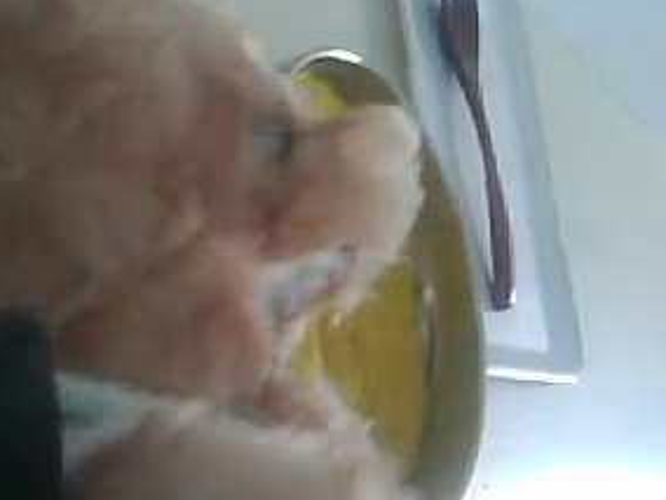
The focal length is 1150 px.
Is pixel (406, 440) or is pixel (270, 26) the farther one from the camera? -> pixel (270, 26)
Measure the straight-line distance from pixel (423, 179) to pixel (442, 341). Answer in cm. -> 5.7
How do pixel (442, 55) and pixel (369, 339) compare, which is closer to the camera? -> pixel (369, 339)
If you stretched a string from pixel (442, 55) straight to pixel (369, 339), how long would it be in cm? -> 25.2
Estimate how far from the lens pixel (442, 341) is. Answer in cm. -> 40.5
